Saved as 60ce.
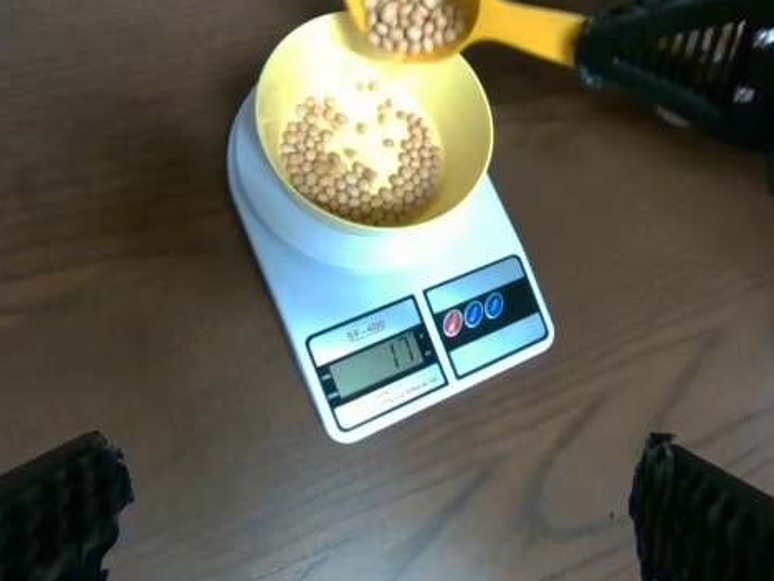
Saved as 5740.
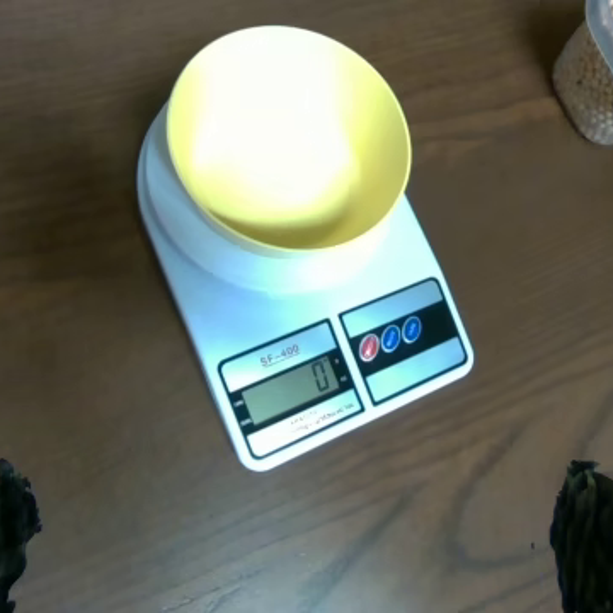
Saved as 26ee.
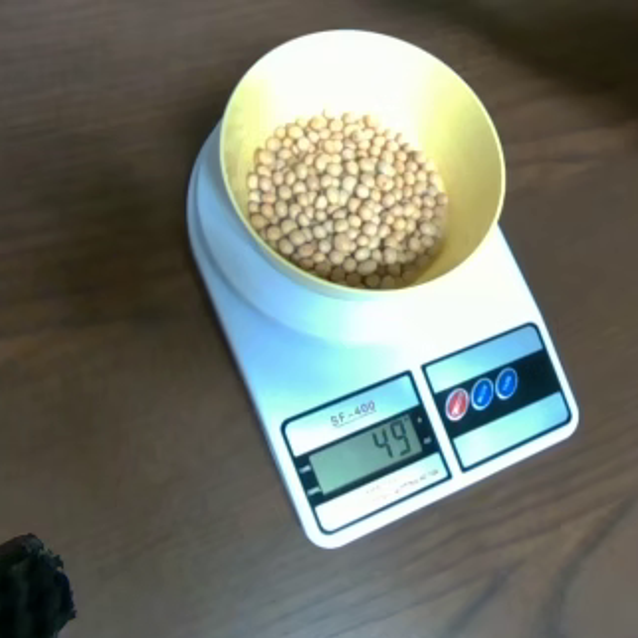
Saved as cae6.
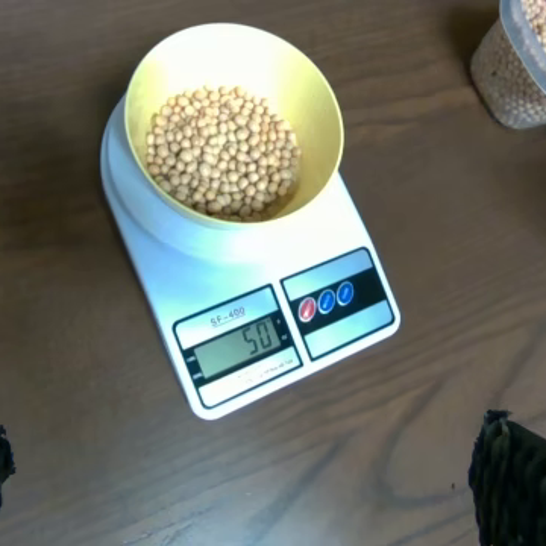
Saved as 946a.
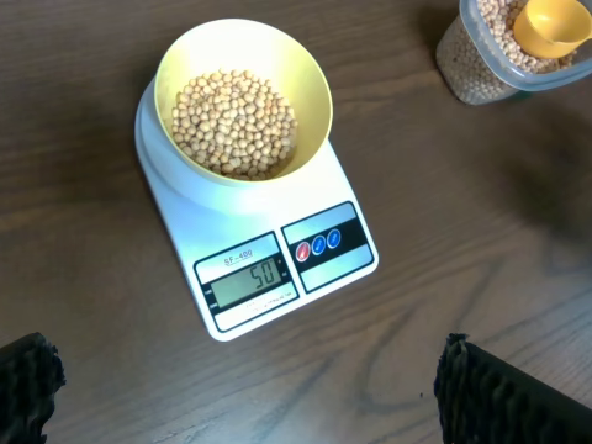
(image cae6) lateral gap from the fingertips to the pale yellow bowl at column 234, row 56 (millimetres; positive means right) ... -6
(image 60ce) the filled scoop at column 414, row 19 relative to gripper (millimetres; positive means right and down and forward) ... [+14, -73, +197]
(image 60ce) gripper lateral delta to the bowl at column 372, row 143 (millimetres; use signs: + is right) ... -6
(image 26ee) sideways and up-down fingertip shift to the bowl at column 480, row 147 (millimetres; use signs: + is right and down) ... [+47, -30]
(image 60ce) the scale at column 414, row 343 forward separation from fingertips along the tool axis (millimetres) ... 188
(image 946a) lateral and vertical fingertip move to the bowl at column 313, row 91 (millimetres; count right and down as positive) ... [+45, -30]
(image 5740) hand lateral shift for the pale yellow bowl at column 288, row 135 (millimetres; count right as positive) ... -5
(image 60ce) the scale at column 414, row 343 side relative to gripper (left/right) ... right
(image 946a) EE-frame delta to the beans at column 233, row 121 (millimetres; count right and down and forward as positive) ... [-13, -10, +225]
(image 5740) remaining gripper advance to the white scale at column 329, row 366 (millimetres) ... 188
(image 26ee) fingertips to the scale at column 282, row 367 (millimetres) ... 205
